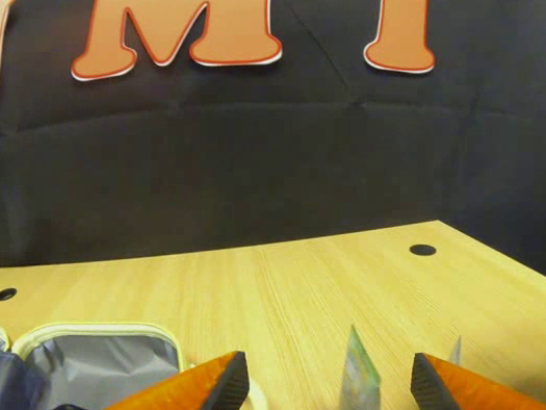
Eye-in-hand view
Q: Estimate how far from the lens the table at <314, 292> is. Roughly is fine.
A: about 0.51 metres
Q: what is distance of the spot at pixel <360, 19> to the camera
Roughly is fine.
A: about 0.55 metres
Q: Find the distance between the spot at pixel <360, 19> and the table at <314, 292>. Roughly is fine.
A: about 0.59 metres
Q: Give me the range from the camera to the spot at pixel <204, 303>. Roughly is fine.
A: about 0.51 metres
